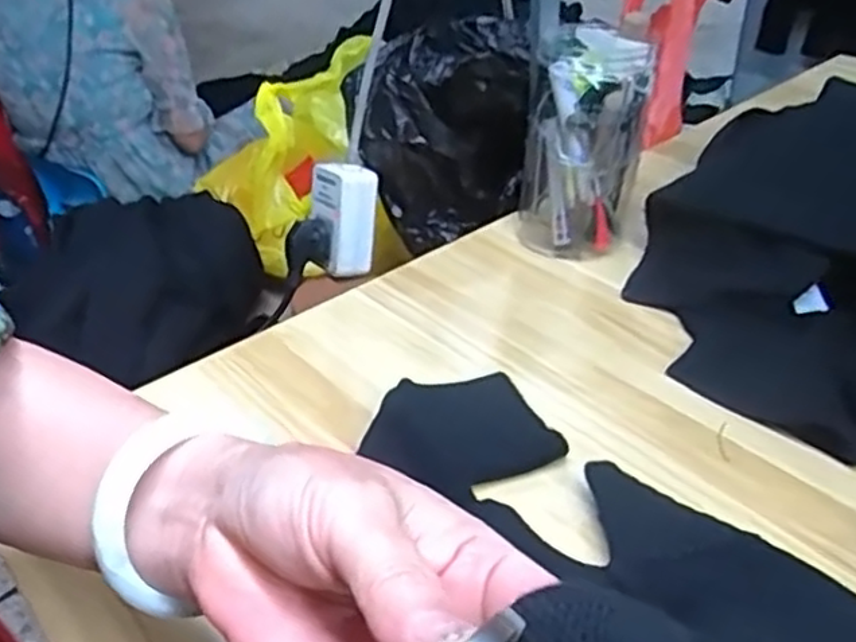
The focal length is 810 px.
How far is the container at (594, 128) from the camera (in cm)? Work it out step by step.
Edges: (602, 24), (564, 258)
True size ≈ 18.3 cm
Size in the image = √((602 - 564)² + (258 - 24)²) = 237 px
Depth = focal length · true size / size in the image = 810 · 18.3 / 237 = 62.5 cm
